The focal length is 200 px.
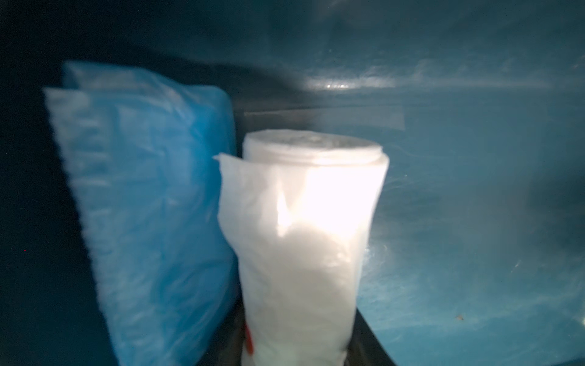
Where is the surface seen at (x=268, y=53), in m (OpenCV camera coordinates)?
(-0.009, -0.045, 0.076)

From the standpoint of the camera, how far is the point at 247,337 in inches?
2.76

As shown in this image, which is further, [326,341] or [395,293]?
[395,293]

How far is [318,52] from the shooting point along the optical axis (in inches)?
3.09

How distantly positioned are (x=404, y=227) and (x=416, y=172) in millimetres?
27

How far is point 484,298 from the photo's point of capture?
0.128m

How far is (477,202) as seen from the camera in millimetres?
109

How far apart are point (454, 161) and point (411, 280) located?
0.211ft

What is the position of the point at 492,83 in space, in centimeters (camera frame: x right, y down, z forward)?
(9.3, -4.3, 9.5)

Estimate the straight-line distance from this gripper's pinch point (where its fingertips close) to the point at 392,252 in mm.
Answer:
57

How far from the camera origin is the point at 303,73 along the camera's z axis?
83mm

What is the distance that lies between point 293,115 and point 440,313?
14.1cm

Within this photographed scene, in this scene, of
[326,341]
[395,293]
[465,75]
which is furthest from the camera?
[395,293]

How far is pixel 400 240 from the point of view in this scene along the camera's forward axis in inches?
4.25

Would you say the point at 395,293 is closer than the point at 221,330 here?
No

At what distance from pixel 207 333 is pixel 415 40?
0.409ft

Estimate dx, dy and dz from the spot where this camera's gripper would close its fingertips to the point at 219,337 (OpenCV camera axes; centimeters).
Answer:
(-2.4, -0.3, -2.9)

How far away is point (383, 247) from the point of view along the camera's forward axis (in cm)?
10.8

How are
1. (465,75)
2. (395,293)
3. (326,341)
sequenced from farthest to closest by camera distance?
(395,293) > (465,75) > (326,341)

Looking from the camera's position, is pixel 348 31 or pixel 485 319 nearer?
pixel 348 31

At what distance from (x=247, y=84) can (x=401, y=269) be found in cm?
11.7

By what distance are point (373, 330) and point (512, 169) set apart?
112 millimetres

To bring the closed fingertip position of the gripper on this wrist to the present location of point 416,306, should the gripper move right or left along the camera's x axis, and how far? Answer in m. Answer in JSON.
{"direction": "right", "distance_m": 0.073}

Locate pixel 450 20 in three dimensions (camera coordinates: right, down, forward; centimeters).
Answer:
(5.5, -5.3, 7.1)

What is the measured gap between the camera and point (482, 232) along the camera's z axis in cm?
11.5

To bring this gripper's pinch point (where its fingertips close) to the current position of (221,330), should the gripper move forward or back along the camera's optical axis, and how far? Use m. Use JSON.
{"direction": "back", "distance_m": 0.026}

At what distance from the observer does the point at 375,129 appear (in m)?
0.093
